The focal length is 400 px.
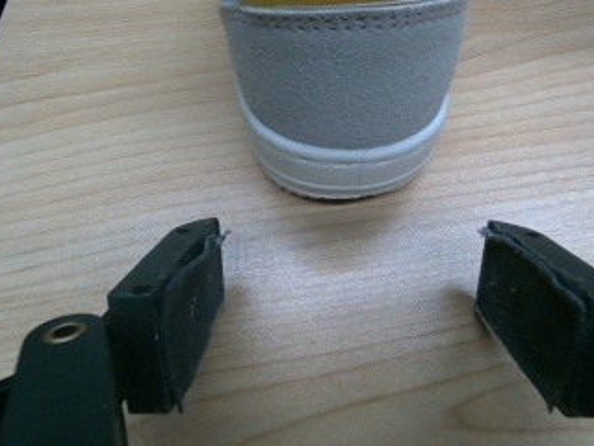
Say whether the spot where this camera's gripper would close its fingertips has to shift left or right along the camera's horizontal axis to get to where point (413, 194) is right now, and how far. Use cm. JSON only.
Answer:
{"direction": "right", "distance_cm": 2.1}

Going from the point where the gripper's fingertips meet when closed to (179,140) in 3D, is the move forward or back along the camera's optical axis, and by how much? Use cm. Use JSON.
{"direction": "forward", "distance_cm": 2.2}

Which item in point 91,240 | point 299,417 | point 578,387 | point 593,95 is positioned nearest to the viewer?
point 578,387

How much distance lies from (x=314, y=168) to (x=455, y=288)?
1.96 inches

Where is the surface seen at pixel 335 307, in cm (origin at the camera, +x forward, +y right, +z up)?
(10.5, 1.0, -2.2)

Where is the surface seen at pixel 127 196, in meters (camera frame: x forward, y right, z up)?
(0.125, -0.052, 0.008)

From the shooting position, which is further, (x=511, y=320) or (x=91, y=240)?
(x=91, y=240)

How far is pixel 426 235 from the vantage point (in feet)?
0.376

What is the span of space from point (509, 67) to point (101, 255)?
6.09 inches

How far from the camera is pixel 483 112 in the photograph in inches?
5.40

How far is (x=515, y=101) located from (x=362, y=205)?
0.235 ft

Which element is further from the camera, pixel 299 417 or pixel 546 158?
pixel 546 158

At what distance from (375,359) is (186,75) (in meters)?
0.119

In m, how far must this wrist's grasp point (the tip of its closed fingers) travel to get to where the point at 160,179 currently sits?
0.063

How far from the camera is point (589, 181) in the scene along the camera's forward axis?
0.122 metres

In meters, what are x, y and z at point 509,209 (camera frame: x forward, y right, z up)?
(0.118, 0.064, 0.004)

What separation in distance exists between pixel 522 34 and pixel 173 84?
0.454 ft

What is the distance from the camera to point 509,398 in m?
0.093

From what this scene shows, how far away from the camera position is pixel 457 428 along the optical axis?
0.090 metres

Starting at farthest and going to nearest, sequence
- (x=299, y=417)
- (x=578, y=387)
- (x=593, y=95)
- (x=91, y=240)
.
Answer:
(x=593, y=95), (x=91, y=240), (x=299, y=417), (x=578, y=387)

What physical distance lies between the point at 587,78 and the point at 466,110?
0.167 ft

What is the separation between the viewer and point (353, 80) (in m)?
0.087

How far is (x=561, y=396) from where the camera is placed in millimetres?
65

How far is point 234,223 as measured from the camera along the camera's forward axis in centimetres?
11.9

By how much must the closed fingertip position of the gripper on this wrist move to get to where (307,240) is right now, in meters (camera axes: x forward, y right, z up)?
(0.002, -0.011, 0.003)

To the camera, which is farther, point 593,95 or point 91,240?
point 593,95

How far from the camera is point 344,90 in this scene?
0.089 metres
